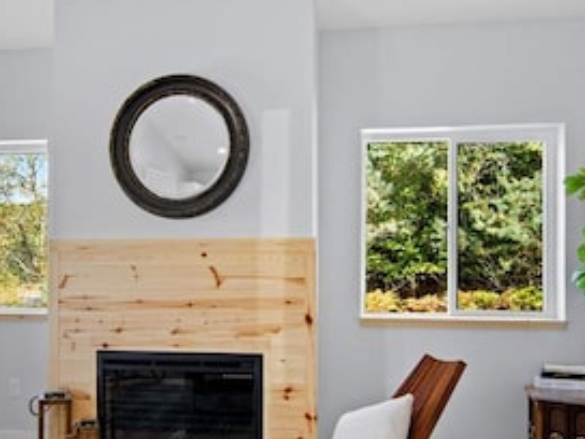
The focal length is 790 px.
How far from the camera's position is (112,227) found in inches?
172

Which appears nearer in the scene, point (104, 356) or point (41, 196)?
point (104, 356)

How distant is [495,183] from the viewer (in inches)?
188

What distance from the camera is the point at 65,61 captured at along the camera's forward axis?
446cm

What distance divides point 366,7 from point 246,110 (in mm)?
922

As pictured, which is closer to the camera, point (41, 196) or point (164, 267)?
point (164, 267)

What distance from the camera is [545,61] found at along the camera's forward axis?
4695mm

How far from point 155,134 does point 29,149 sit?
1231mm

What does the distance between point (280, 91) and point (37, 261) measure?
78.6 inches

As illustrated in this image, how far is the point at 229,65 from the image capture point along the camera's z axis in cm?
435

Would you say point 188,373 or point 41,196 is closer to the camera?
point 188,373

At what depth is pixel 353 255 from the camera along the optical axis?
4719mm

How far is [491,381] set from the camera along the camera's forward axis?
15.1 feet

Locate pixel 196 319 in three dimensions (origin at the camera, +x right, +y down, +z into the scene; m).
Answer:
(-0.53, 0.55, 4.26)

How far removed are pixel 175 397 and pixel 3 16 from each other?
2467mm

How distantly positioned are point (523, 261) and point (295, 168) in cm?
150

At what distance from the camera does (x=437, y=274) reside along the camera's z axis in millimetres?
4756

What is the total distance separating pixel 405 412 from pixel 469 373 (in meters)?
1.68

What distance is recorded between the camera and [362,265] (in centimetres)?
473

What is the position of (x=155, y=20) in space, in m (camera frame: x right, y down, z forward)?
(-0.77, -1.10, 4.40)

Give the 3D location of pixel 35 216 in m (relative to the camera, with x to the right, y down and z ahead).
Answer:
(-1.69, -0.02, 5.06)
